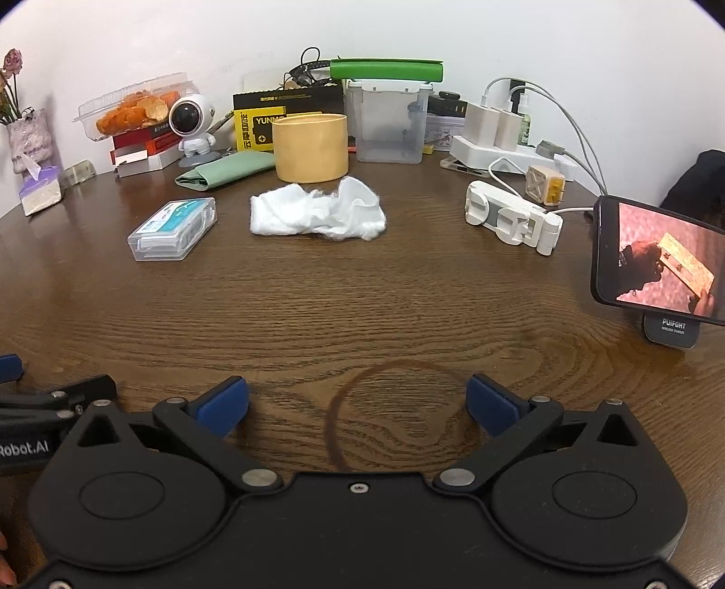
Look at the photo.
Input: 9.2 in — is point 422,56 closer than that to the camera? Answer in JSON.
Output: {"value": false}
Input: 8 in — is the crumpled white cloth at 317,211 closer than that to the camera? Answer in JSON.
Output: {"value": false}
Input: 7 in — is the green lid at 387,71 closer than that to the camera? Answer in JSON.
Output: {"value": false}
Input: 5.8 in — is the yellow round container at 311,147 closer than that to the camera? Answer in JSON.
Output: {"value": false}
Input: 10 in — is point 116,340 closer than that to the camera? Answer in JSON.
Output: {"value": true}
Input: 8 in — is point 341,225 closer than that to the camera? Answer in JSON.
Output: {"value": false}
